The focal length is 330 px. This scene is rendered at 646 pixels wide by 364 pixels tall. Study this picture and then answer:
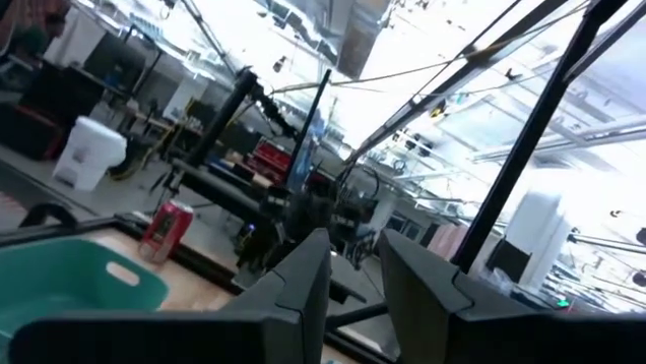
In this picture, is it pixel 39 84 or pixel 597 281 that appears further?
pixel 39 84

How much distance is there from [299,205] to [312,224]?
4.8 cm

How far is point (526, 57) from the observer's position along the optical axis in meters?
3.170

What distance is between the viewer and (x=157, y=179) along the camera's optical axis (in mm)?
4366

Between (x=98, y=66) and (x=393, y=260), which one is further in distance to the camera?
(x=98, y=66)

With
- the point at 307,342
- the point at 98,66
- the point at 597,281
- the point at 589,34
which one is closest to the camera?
the point at 307,342

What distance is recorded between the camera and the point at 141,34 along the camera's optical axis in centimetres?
448.1

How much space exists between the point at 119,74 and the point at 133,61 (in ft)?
0.812

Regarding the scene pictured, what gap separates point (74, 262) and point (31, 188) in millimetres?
3200

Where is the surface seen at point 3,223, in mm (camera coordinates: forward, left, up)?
(2125, 2068, -267)

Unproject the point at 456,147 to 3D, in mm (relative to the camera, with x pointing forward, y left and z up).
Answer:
(4642, -1893, 482)

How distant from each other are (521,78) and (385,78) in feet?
5.125

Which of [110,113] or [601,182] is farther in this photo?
[110,113]

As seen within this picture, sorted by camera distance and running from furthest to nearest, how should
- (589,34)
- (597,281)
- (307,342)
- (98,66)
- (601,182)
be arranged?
(98,66), (601,182), (597,281), (589,34), (307,342)

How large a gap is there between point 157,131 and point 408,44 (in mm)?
3343

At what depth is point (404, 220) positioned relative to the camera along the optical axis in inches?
184.18

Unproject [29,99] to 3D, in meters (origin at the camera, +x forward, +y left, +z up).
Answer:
(3.592, 3.201, 0.904)

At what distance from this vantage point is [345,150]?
4.745m

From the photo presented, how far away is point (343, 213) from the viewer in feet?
2.030

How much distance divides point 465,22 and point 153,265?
136.83 inches

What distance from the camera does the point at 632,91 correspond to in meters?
2.845

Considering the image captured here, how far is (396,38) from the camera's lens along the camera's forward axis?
3705 mm

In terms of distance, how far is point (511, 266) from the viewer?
261.2 cm
